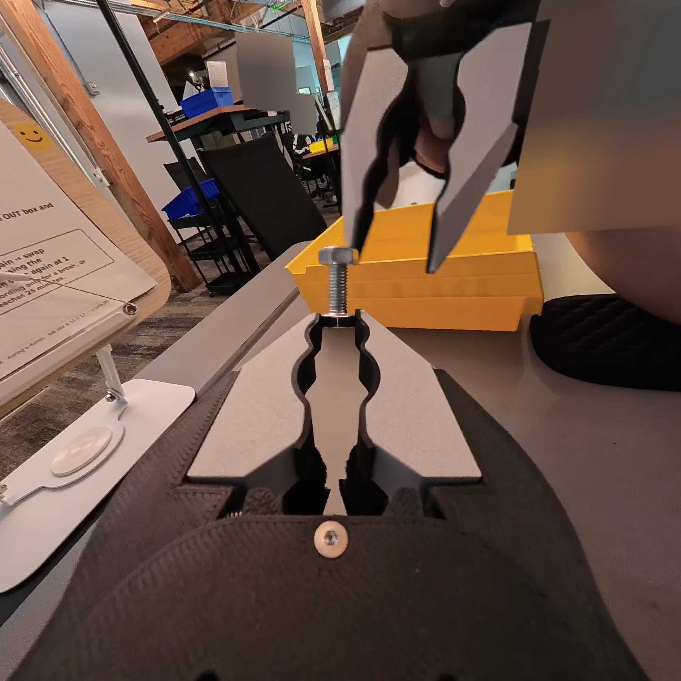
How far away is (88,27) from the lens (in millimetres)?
3607

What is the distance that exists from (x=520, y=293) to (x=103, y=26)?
6260 mm

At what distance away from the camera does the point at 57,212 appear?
0.268m

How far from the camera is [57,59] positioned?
1941 millimetres

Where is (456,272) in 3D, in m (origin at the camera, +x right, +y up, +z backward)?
(0.120, 0.070, -0.296)

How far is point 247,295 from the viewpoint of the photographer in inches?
23.96

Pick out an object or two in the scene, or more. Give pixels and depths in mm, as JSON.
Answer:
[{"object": "single silver hex nut", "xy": [336, 321], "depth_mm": 132}, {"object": "smooth grey table", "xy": [582, 454], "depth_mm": 210}]

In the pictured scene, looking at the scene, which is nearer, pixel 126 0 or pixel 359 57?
pixel 359 57

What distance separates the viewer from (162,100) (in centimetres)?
447.6

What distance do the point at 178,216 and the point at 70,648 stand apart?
2.644m

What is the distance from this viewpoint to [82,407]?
173.1 centimetres

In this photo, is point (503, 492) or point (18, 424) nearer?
point (503, 492)

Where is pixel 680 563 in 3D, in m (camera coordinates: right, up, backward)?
(0.185, -0.121, -0.155)

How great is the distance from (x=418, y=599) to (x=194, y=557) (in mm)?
37

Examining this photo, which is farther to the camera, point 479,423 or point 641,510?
point 641,510

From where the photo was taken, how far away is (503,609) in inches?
1.67

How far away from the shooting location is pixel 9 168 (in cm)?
24.8

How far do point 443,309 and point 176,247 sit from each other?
3.074m
